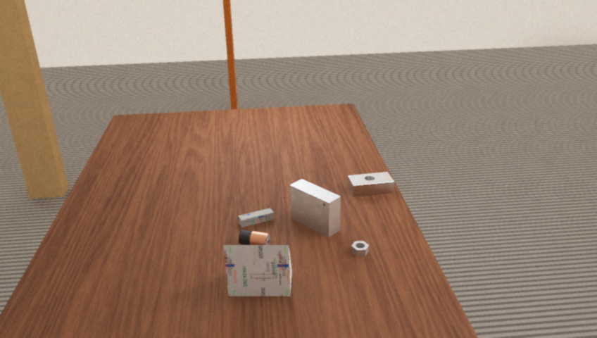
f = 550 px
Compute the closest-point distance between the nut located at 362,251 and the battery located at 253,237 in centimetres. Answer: 14 cm
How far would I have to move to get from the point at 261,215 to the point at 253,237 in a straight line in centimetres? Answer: 8 cm
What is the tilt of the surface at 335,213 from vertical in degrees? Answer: 0°
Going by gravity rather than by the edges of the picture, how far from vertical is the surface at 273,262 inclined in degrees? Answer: 0°
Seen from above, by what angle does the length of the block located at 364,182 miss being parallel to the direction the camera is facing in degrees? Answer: 81°
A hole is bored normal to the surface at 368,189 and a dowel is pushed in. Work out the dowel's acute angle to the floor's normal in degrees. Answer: 90°
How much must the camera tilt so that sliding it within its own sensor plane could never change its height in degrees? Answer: 63°
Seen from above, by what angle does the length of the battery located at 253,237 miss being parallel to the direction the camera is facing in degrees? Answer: 73°
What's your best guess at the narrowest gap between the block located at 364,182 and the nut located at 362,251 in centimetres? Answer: 18 cm
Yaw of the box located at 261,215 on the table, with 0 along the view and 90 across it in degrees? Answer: 67°
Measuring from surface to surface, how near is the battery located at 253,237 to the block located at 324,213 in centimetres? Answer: 8 cm
